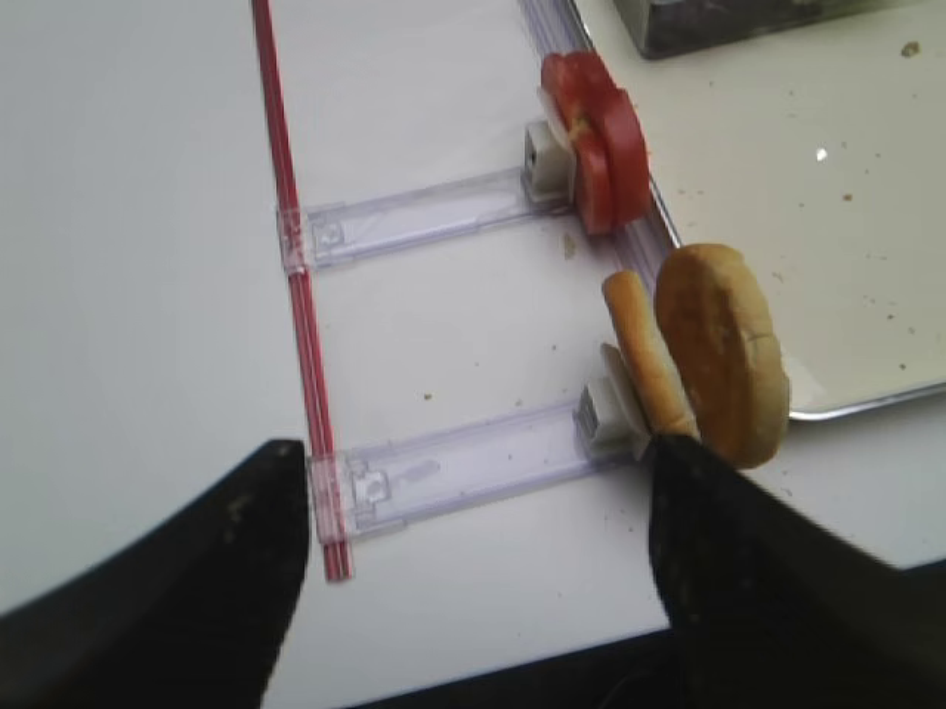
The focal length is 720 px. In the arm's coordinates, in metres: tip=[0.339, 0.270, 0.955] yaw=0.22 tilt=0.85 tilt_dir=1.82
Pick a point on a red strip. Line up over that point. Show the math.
Red strip: at (336, 554)
Where the gripper would land: (492, 608)
Offset right in the image ~ -0.066 m
Offset up in the image ~ 0.022 m
Image right, in the arm's axes = (cos(yaw), sin(yaw)) = (cos(0.22), sin(0.22)) = (0.976, 0.218)
Image up, in the arm's axes = (-sin(yaw), cos(yaw)) = (-0.218, 0.976)
Move = offset right * image right + offset up * image up = -0.066 * (0.976, 0.218) + 0.022 * (-0.218, 0.976) = (-0.069, 0.007) m
Target = tip + move = (0.339, 0.270) + (-0.069, 0.007) = (0.270, 0.277) m
Distance to move = sqrt((-0.069)**2 + 0.007**2) = 0.069 m
Already lined up (within 0.02 m)? 0.069 >= 0.02, so no
